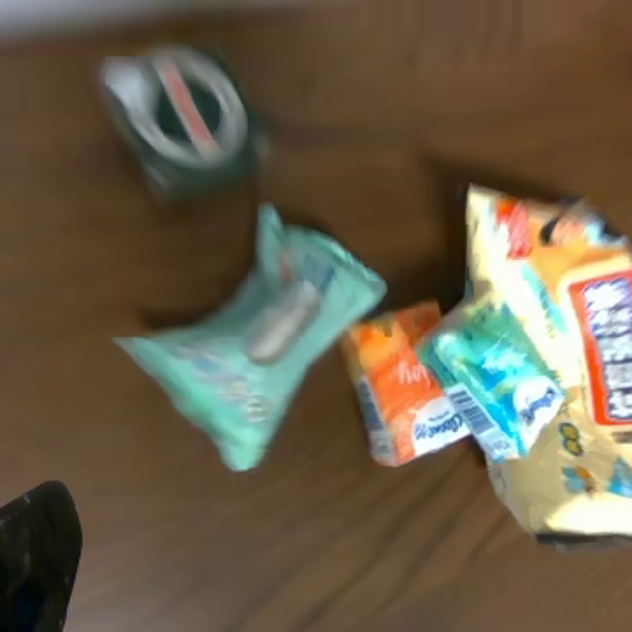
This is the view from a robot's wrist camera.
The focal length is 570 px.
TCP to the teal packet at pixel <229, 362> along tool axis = 15.7cm
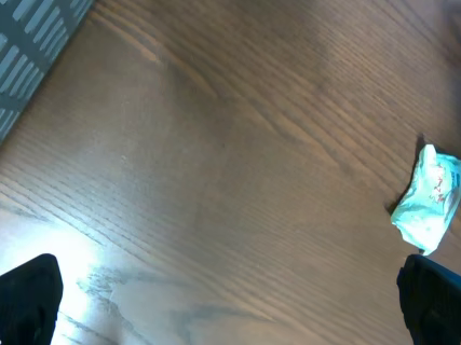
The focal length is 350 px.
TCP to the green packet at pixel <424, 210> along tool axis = 27.7cm
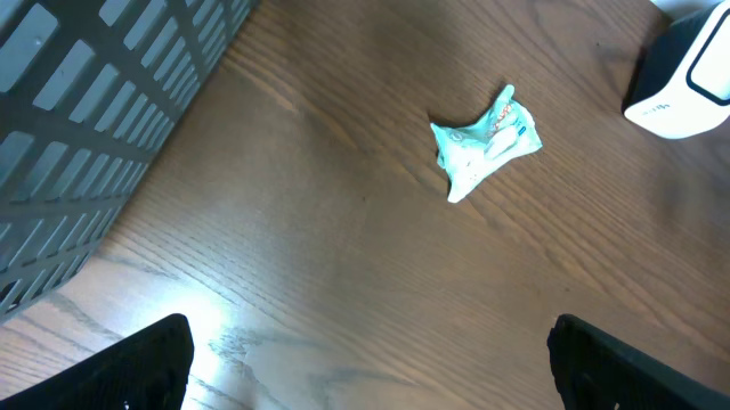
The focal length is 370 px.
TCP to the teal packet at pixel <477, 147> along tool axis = 27.8cm
